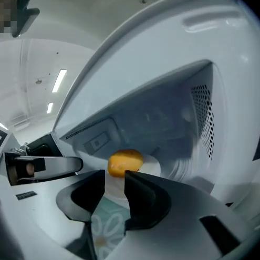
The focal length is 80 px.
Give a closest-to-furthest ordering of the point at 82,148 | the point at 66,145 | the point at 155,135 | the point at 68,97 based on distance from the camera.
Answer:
1. the point at 68,97
2. the point at 66,145
3. the point at 82,148
4. the point at 155,135

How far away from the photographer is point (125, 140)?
403 millimetres

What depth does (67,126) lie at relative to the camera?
107 millimetres

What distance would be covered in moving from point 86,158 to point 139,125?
24.9cm

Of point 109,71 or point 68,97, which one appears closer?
point 109,71

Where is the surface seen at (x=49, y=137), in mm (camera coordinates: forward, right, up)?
(154, -227, -20)

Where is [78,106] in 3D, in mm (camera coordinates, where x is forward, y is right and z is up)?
(68, -52, 25)

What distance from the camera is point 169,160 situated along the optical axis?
7.79 inches

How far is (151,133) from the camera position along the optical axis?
33.6 centimetres

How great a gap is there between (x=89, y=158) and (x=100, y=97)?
27.7 centimetres

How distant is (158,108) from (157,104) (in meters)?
0.014

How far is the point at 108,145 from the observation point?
347mm

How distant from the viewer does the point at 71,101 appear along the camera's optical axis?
6.9 cm

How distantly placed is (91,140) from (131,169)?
20.4 centimetres

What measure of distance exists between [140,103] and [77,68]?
3.651m

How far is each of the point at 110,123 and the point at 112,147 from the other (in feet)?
0.384

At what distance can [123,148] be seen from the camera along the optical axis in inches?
14.94

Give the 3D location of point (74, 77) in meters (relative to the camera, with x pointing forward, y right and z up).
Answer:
(2.496, -2.284, 2.293)

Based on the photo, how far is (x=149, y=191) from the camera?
0.185 ft

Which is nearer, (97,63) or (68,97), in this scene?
(97,63)

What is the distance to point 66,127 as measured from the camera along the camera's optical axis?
11.1 cm

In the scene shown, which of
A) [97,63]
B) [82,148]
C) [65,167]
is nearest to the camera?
[97,63]

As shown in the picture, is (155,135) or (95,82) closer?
(95,82)
